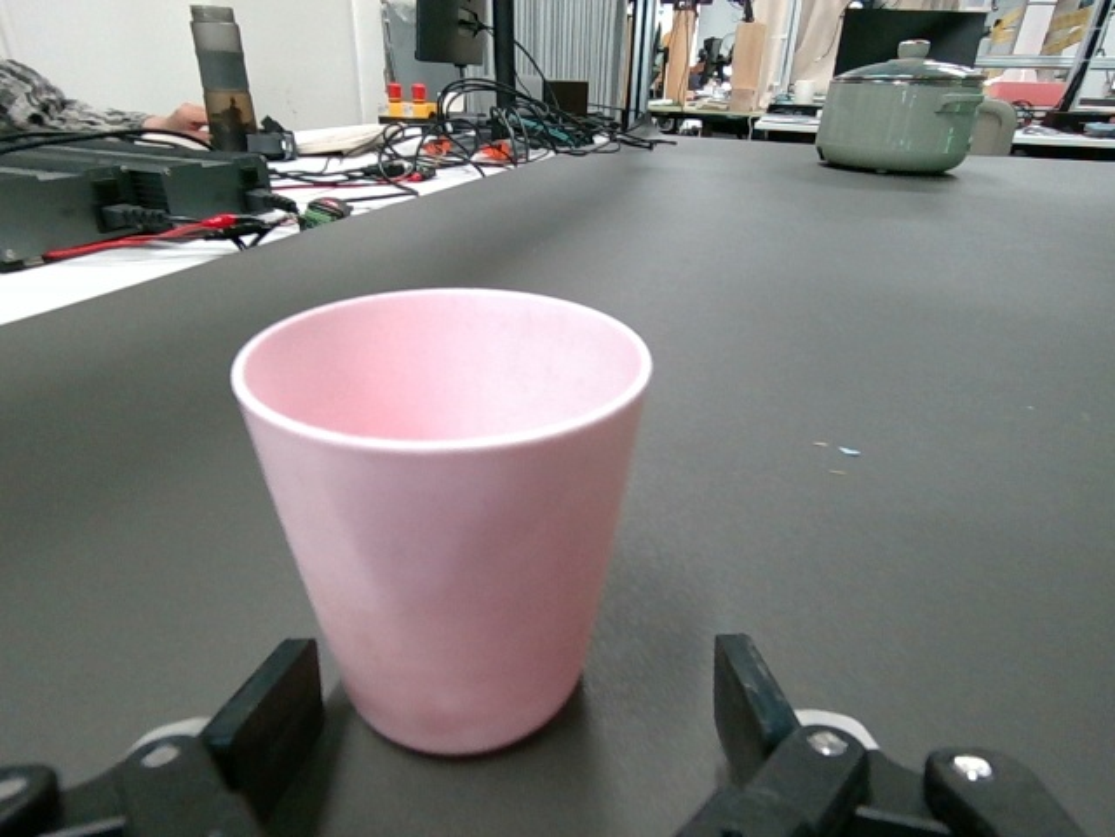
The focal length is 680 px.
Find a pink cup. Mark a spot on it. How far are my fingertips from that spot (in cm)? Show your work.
Where the fingertips would meet: at (520, 681), depth ≈ 16.4 cm
Pink cup: at (459, 527), depth ≈ 10.4 cm
Ahead = object depth − fingertip depth = 10.4 − 16.4 = -6.0 cm
Right of the fingertips ≈ -0.6 cm
Down from the fingertips ≈ -4.7 cm
Straight-line distance = √(ahead² + right² + down²) = √((-6.0)² + (-0.6)² + (-4.7)²) = 7.6 cm
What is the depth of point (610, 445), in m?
0.11
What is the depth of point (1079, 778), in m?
0.14
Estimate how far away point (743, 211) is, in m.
0.74
